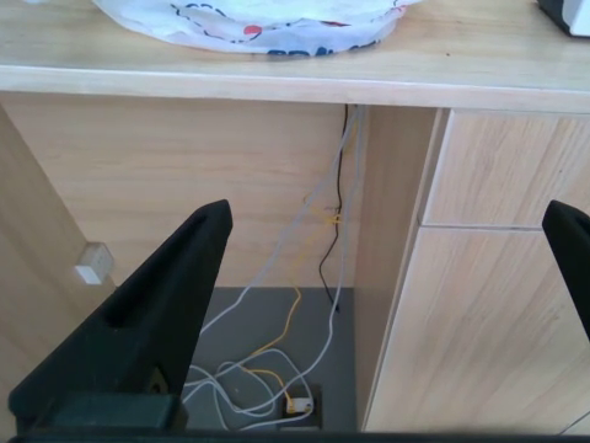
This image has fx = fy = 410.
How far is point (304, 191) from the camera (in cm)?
96.6
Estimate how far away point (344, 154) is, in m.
0.881
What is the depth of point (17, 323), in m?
0.864
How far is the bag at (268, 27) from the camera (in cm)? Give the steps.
Actual span ≈ 20.5 cm
Edge pixels: (125, 27), (393, 27)
Span in the image = 393 - 125 = 268 px
Depth = focal length × actual span / span in the image = 410 × 20.5 / 268 = 31.4 cm
